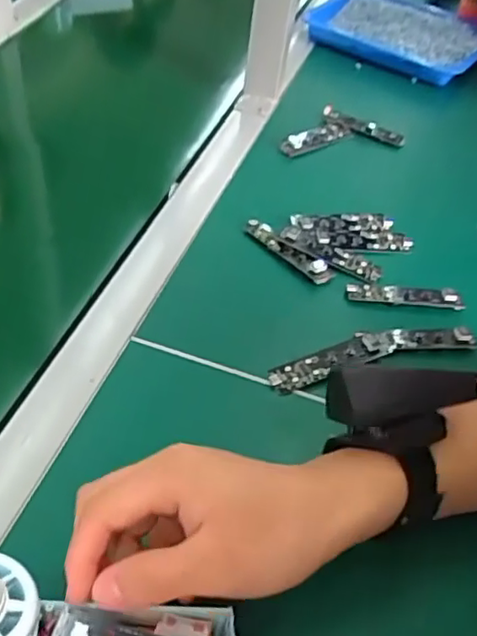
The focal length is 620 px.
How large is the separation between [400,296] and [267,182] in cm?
19.1

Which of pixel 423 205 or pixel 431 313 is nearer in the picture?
pixel 431 313

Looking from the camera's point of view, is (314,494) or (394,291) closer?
(314,494)

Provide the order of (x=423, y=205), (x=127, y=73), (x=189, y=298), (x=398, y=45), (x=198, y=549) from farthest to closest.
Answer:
(x=127, y=73)
(x=398, y=45)
(x=423, y=205)
(x=189, y=298)
(x=198, y=549)

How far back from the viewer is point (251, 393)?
44.2cm

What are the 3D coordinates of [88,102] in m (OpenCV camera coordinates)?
(-0.368, -0.520, 1.579)

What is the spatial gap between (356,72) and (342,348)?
49.2 cm

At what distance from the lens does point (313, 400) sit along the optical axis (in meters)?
0.44

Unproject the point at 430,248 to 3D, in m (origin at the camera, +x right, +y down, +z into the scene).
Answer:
(0.168, -0.058, 0.579)

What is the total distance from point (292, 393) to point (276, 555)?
0.589ft

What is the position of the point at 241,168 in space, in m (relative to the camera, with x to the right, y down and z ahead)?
(0.002, -0.145, 0.639)

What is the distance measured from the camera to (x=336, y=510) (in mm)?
282

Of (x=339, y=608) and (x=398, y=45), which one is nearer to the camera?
(x=339, y=608)

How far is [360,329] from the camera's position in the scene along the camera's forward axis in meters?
0.50

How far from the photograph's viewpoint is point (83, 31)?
141.2 cm

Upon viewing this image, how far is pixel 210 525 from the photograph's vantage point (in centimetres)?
26.2

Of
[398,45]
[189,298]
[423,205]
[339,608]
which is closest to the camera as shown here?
[339,608]

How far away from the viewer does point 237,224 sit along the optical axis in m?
0.57

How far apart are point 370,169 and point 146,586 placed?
53.5 centimetres

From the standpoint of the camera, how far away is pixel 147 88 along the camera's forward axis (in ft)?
5.36

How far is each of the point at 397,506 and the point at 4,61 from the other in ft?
2.49

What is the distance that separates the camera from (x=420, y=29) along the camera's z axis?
0.89m

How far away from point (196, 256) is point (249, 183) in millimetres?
133
